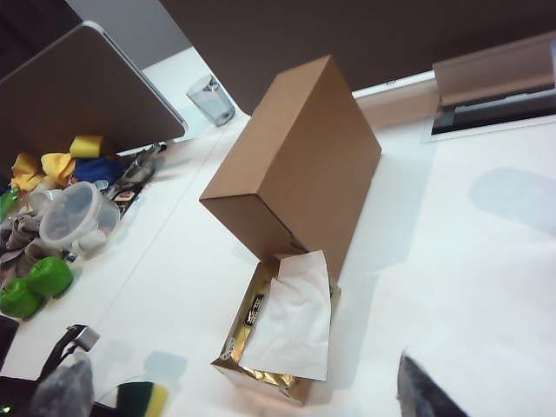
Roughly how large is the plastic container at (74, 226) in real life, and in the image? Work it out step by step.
Actual size ≈ 15.5 cm
Opposite edges: (54, 248), (102, 194)
Size in pixels = √((102 - 54)² + (248 - 194)²) = 72 px
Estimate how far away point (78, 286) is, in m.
0.828
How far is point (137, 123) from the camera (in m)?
1.033
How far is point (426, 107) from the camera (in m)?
0.624
